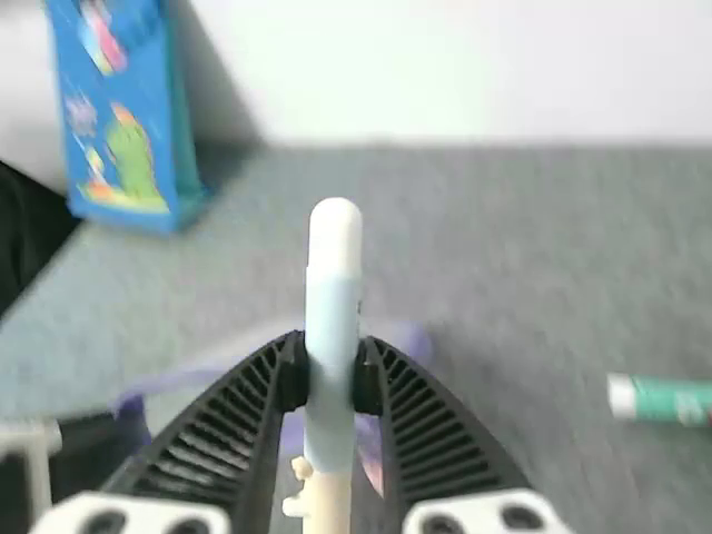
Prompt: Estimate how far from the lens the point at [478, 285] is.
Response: The point at [478, 285] sits 0.412 m from the camera.

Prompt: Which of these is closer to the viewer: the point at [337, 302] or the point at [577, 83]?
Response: Comparing how far the point at [337, 302] and the point at [577, 83] are from the camera, the nearer is the point at [337, 302].

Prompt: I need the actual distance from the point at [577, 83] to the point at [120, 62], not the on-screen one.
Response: The Euclidean distance from the point at [577, 83] to the point at [120, 62] measures 0.479 m.

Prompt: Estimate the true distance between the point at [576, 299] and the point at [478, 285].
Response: The point at [576, 299] and the point at [478, 285] sit about 0.075 m from each other.

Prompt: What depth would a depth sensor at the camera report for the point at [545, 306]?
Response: Seen from the camera, the point at [545, 306] lies at a depth of 0.381 m.

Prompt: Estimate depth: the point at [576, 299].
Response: The photo places the point at [576, 299] at a depth of 0.376 m.

